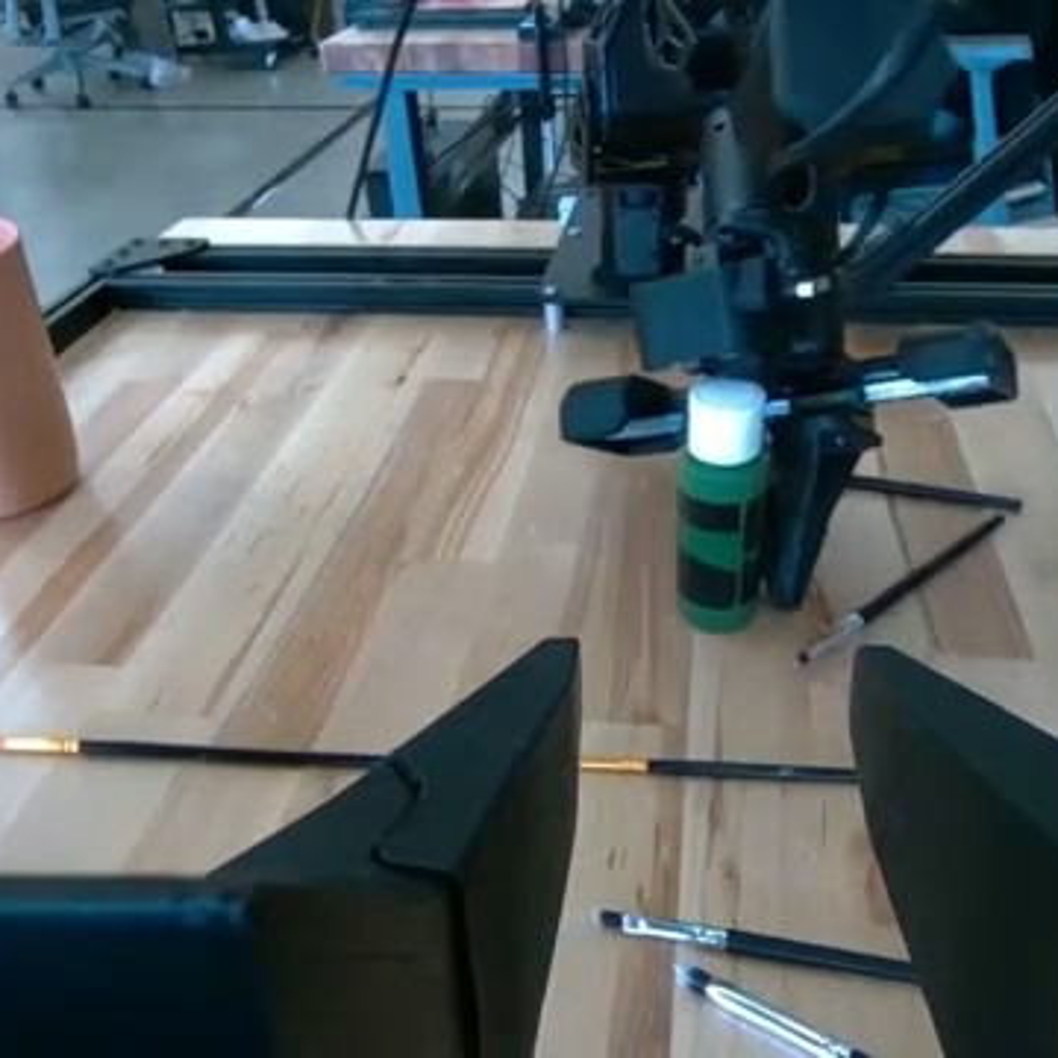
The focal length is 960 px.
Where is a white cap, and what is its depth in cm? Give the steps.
Pixel: (724, 401)
Edges: (727, 380), (727, 465)
Size in pixels = 465 − 380 = 85 px
True size ≈ 3.2 cm
Distance = focal length × true size / size in pixels = 960 × 3.2 / 85 = 36.1 cm
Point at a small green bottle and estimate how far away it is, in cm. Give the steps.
Pixel: (724, 474)
Edges: (724, 380), (724, 633)
Size in pixels = 633 − 380 = 253 px
True size ≈ 9.9 cm
Distance = focal length × true size / size in pixels = 960 × 9.9 / 253 = 37.6 cm
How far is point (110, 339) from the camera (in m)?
0.616
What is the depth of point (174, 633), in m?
0.387
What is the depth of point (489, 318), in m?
0.627
